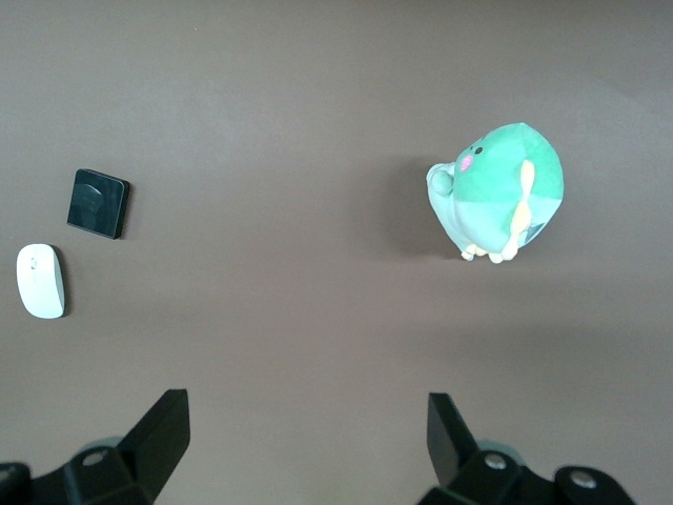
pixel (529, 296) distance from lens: 56.8 centimetres
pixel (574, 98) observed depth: 52.3 centimetres
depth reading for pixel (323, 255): 57.6 centimetres
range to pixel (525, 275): 56.4 centimetres
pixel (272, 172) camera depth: 56.1 centimetres
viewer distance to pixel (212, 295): 59.6 centimetres
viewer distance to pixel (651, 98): 51.7 centimetres
